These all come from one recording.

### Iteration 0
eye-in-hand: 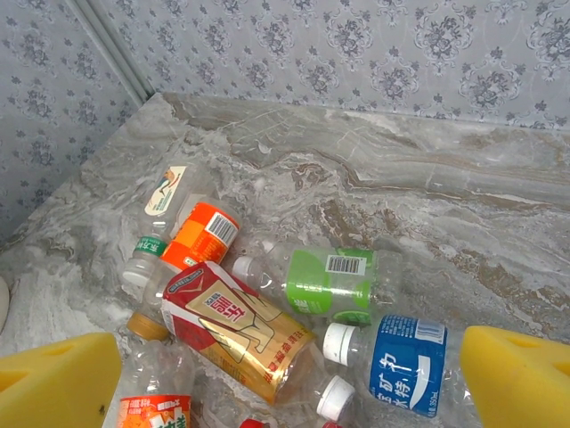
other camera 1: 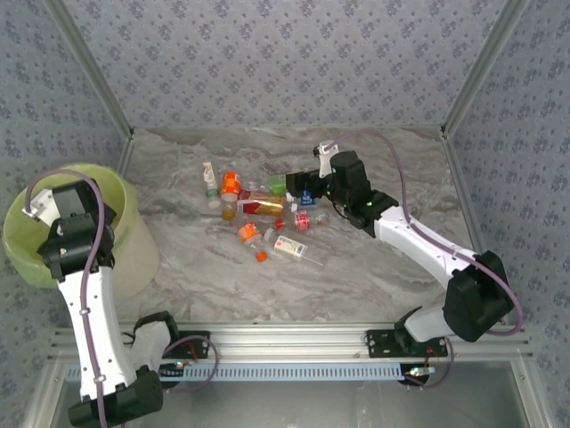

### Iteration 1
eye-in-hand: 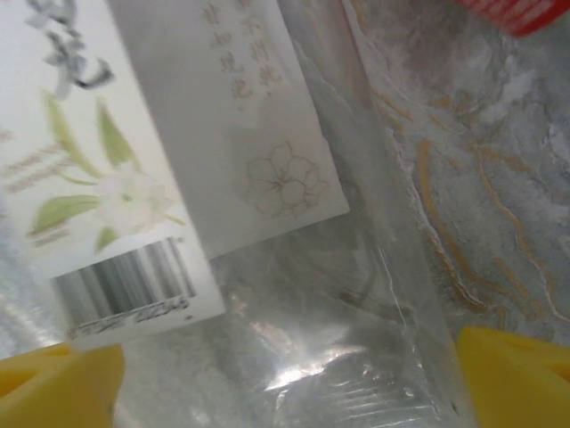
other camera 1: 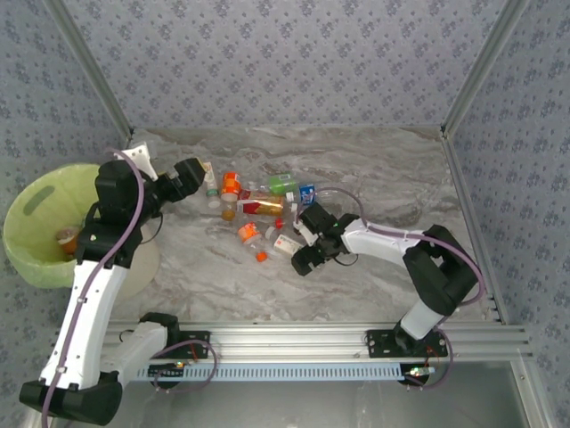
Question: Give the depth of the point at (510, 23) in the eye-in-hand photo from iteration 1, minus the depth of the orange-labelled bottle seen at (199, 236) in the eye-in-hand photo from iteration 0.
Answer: -29.1 centimetres

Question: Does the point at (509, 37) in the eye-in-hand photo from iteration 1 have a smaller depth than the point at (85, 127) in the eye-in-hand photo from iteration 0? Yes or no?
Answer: Yes

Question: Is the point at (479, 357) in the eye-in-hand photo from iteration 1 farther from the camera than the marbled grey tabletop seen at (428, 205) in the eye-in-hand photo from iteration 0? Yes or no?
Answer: No

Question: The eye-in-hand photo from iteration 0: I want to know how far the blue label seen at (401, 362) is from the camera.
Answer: 23.8 centimetres

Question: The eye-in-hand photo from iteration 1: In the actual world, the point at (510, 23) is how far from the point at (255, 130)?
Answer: 6.3 centimetres

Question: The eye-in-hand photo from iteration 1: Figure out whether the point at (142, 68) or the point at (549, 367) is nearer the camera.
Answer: The point at (549, 367)

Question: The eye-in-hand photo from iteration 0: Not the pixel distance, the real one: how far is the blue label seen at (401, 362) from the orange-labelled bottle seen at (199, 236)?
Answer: 22.6 centimetres

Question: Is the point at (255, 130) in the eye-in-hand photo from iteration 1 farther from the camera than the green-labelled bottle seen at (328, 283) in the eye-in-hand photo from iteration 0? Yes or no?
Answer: No

